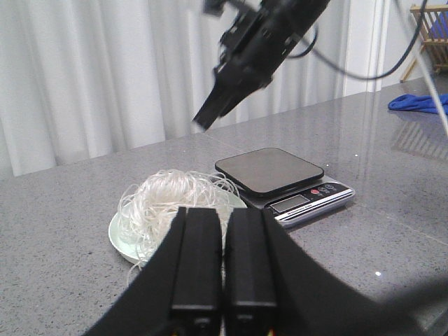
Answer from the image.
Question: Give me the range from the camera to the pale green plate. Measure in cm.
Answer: 41.6

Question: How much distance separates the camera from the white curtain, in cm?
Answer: 69.8

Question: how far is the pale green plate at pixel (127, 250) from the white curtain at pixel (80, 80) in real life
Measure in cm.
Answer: 42.5

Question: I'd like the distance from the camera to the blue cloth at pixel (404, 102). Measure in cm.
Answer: 97.9

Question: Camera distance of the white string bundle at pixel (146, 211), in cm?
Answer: 41.6

